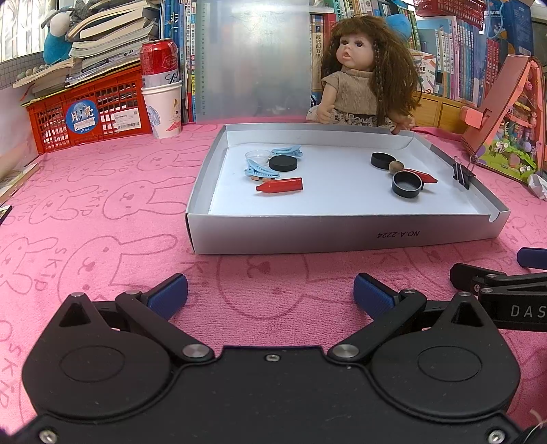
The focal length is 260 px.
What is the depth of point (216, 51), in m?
0.415
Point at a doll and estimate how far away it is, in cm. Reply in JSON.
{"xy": [369, 73], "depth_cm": 36.0}
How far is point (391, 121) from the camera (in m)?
0.398
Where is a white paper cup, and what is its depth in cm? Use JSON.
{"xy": [162, 100], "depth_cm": 37.8}
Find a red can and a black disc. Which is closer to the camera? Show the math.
Red can: pixel (158, 54), depth ≈ 32.4 cm
Black disc: pixel (283, 164), depth ≈ 28.6 cm
Depths: 28.6 < 32.4
Closer: black disc
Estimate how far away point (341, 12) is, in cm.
39.9
